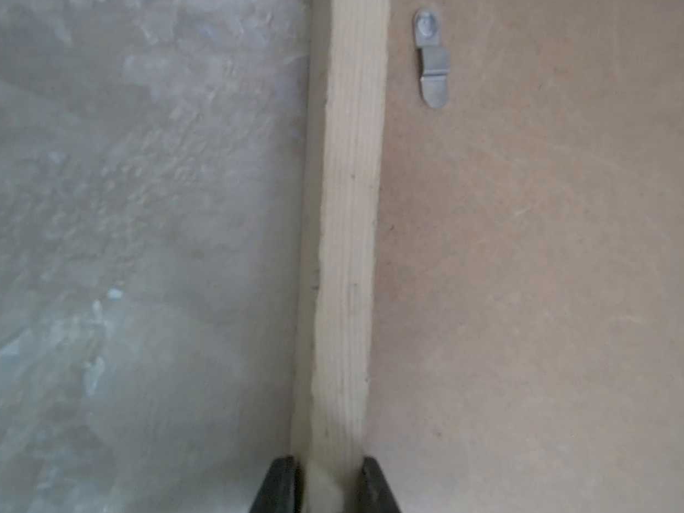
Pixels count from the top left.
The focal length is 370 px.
the metal clip near (427, 22) offset left or right of the gripper (millimeters; use signs: + is left): -30
forward gap from fingertips along the tool axis to the metal clip near (427, 22) (millimeters): 59
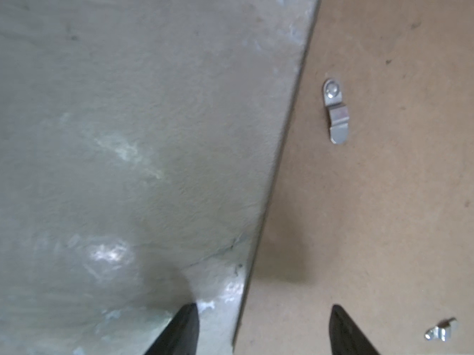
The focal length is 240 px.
the metal clip near (337, 112) offset left or right of the gripper (millimeters; positive means left): -31
forward gap from fingertips along the tool axis to the metal clip near (337, 112) (millimeters): 34
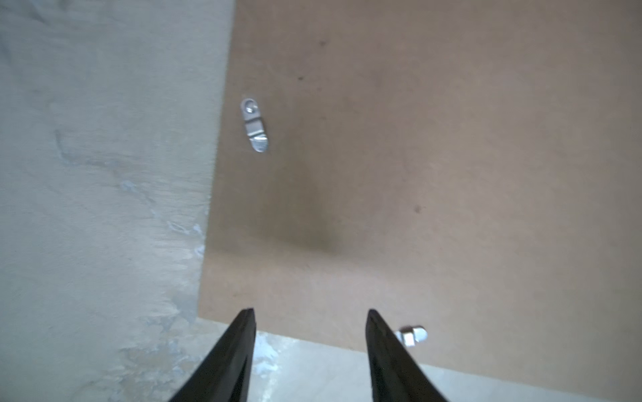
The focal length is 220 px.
the metal clip near (255, 130) offset left or right of the gripper (millimeters; positive means left): 25
forward gap from fingertips along the tool axis to the brown hardboard backing sheet near (440, 196) (millimeters): 43
